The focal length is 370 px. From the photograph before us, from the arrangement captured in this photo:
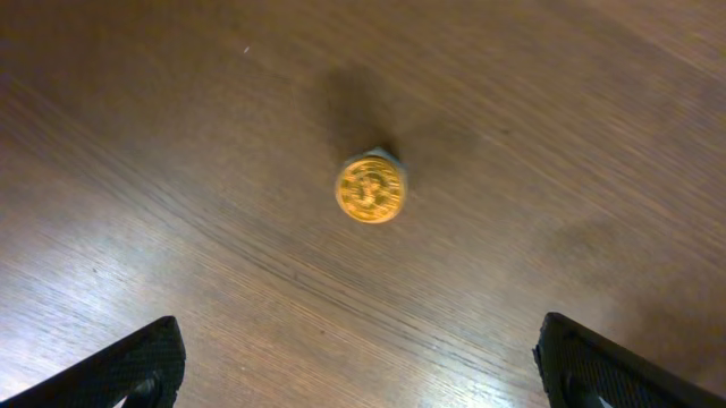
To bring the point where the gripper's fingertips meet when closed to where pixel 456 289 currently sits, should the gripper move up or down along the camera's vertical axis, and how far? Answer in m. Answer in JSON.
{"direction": "down", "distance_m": 0.032}

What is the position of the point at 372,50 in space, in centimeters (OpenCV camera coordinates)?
(0.5, -10.6, 25.1)

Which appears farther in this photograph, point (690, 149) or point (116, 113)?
point (116, 113)

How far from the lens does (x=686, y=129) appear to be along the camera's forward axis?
0.25m

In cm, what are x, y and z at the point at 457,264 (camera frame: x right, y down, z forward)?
(7.1, 4.5, 28.0)

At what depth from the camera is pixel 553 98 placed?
0.25m

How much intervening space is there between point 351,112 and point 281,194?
0.08 meters

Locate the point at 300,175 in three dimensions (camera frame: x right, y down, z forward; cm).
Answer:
(-4.8, -2.2, 27.4)

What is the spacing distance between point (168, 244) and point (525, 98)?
29.1 centimetres

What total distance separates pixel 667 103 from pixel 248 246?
314mm

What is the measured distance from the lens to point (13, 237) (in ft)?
1.00

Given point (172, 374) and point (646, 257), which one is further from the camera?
point (646, 257)

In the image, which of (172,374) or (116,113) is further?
(116,113)

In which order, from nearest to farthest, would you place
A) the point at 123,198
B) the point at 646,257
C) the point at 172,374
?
the point at 172,374 → the point at 646,257 → the point at 123,198

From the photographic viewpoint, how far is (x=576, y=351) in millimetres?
79

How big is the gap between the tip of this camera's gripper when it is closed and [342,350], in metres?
0.23

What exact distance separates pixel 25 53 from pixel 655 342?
523mm

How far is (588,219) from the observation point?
0.27m

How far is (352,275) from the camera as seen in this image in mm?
288

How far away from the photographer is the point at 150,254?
0.30 metres

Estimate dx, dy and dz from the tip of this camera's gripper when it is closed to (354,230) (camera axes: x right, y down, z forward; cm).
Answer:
(-0.7, -1.4, 18.5)

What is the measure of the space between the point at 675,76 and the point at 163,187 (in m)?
0.37

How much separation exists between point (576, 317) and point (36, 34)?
1.494ft

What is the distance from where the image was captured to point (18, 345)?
328 millimetres

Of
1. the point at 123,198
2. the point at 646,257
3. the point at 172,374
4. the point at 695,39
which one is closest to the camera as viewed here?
the point at 172,374

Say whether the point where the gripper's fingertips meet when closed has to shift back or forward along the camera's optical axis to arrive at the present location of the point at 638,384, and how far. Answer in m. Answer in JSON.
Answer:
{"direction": "back", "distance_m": 0.033}

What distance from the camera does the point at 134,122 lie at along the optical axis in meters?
0.28
